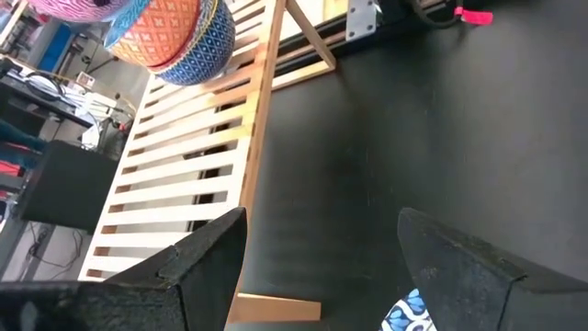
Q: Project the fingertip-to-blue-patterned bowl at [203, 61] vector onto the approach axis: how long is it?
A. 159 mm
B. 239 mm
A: B. 239 mm
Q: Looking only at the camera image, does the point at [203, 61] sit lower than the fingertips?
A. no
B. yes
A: A. no
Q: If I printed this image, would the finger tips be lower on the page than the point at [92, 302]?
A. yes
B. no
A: B. no
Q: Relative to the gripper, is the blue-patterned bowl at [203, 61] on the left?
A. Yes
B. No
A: A. Yes
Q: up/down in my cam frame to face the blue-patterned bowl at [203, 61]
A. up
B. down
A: A. up
